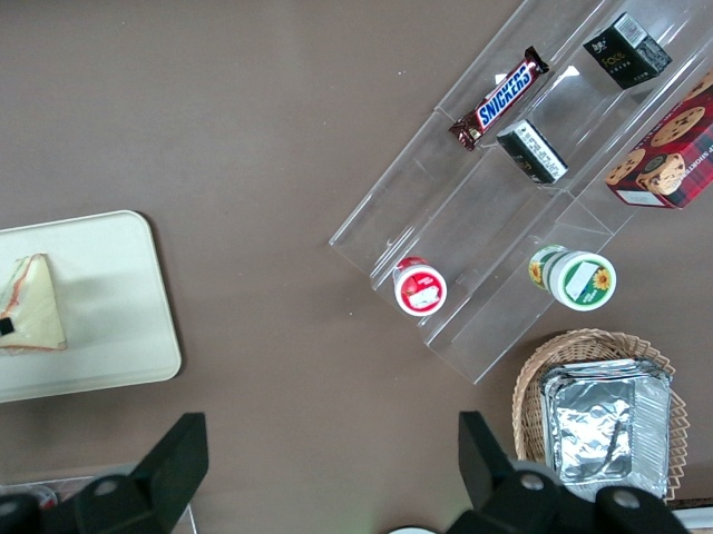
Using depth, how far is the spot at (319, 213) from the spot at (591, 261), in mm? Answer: 340 mm
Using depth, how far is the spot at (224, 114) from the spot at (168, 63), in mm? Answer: 90 mm
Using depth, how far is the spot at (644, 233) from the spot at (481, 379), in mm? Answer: 297 mm
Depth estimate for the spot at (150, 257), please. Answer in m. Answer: 0.609 m
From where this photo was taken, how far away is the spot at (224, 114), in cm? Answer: 57.4 cm
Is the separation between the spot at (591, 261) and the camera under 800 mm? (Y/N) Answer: Y
